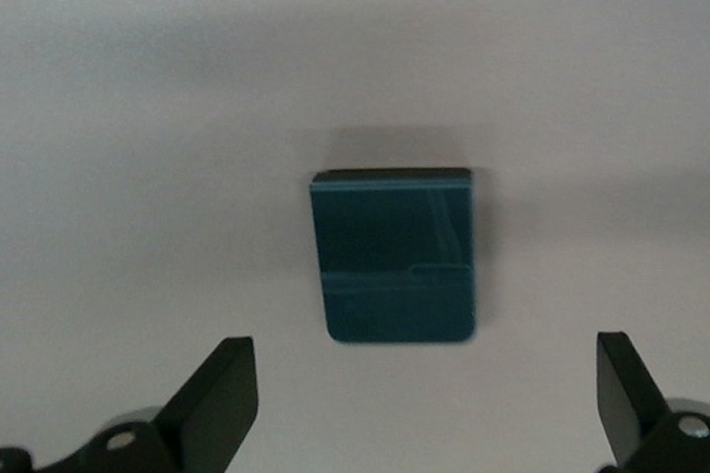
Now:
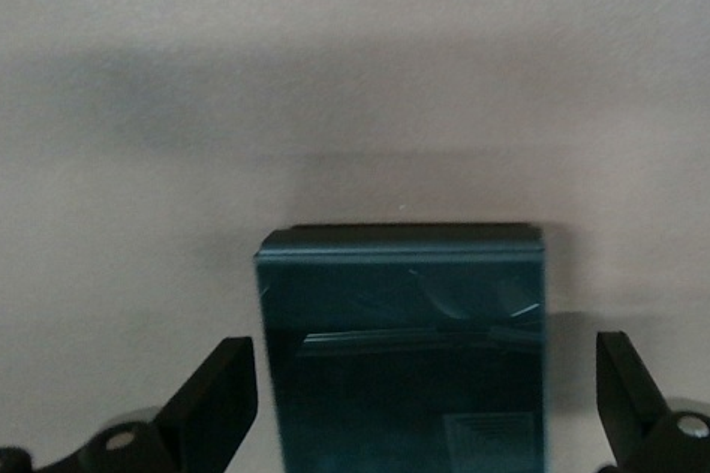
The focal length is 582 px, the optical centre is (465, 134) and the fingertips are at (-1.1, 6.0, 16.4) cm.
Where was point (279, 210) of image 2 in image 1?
[318, 159]
